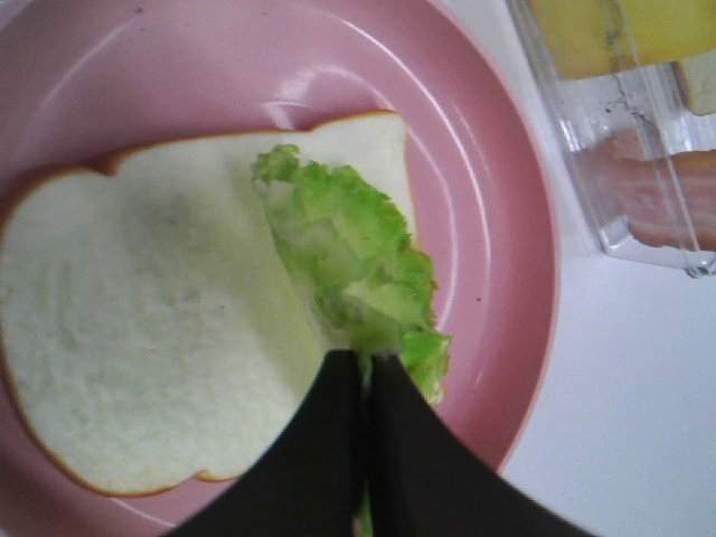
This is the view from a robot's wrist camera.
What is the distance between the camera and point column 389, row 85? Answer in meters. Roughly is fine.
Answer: About 0.21 m.
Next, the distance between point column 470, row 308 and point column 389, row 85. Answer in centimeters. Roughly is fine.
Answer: About 10 cm.
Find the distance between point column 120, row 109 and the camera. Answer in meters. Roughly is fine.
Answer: About 0.16 m.
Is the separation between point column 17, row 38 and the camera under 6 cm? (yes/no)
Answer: No.
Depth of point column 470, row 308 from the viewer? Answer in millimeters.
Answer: About 229 mm.
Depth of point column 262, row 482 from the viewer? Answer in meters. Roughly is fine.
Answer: About 0.07 m.
